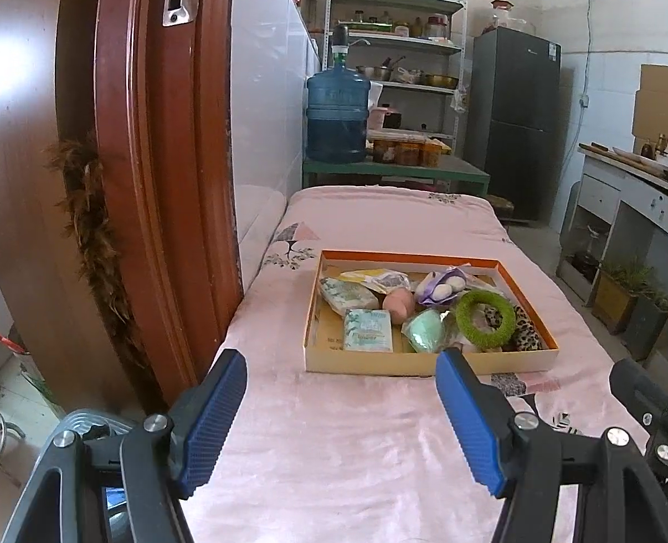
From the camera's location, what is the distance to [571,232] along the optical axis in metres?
1.532

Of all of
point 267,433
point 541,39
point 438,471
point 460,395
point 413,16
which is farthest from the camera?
point 413,16

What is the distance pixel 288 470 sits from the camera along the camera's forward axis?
24.5 cm

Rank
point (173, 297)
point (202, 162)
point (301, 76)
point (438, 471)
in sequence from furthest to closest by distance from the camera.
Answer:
point (301, 76), point (173, 297), point (202, 162), point (438, 471)

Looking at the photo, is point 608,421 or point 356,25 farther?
point 356,25

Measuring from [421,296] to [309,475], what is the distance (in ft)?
0.791

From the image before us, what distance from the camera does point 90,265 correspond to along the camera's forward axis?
0.378 metres

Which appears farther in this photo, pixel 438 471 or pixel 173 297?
pixel 173 297

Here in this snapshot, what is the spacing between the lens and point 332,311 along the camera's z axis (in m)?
0.444

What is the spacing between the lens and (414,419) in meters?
0.297

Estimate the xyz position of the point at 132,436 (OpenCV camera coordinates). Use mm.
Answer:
(-51, 42, 67)

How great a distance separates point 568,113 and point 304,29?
2155mm

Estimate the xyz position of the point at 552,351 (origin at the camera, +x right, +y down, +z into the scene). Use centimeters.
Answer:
(25.2, 9.4, 32.8)

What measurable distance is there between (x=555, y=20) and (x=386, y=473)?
3219 millimetres

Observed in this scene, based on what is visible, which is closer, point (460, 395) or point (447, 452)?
point (460, 395)

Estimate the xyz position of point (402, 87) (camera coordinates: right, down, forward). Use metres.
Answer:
(0.485, -1.316, 2.150)

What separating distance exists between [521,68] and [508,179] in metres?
0.843

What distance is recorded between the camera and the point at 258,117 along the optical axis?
1.721 feet

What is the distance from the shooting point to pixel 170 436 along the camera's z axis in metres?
0.071

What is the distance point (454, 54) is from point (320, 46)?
102.8 cm

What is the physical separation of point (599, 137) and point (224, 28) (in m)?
2.472

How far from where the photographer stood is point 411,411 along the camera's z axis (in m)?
0.305

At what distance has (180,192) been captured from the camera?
0.337 meters
